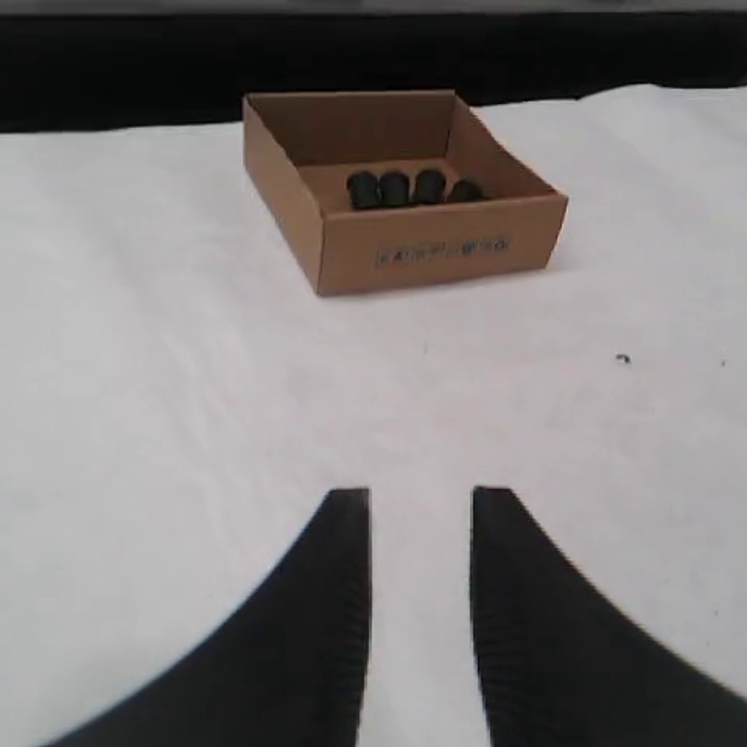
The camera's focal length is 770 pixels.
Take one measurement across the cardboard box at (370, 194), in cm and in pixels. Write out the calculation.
True size ≈ 17.8 cm
Opposite edges: (260, 194), (561, 194)
Apparent size = 561 - 260 = 301 px
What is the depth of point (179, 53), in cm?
53.9
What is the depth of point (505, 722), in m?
0.092
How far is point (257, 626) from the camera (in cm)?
7.8
